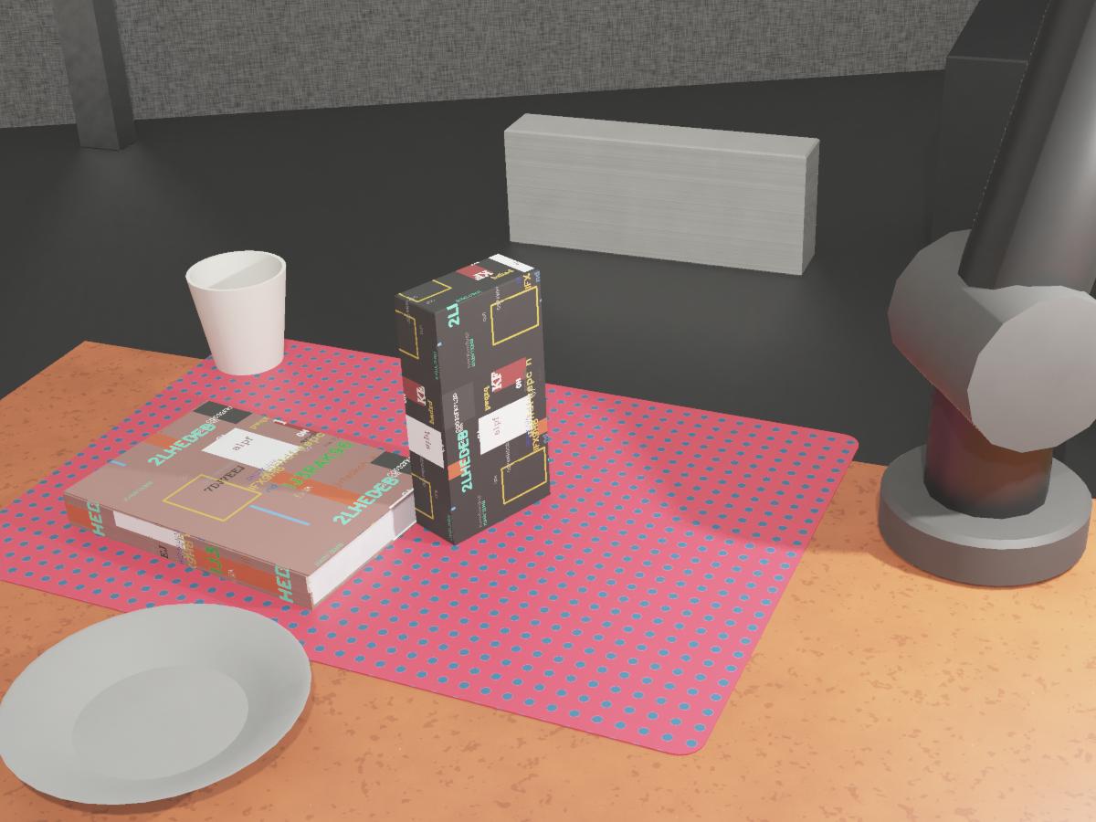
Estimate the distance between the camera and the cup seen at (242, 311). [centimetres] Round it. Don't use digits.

one hundred twenty-one centimetres

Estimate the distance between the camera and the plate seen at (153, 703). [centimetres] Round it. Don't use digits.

eighty-nine centimetres

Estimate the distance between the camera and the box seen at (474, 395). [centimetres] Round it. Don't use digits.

ninety-eight centimetres

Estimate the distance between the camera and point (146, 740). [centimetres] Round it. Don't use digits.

eighty-six centimetres

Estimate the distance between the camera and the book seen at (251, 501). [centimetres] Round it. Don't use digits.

one hundred three centimetres

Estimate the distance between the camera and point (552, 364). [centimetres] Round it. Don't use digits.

two hundred ninety-seven centimetres

